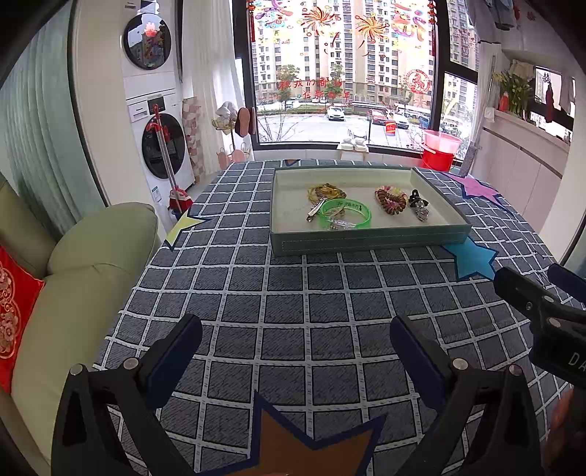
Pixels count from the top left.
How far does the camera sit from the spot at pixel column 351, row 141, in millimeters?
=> 1759 mm
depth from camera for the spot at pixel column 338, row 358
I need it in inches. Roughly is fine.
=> 7 in
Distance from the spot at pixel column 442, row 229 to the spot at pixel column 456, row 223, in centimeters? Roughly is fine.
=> 8 cm
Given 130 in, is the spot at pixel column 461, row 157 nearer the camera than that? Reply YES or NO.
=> YES
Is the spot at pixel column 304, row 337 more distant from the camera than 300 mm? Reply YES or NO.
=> NO
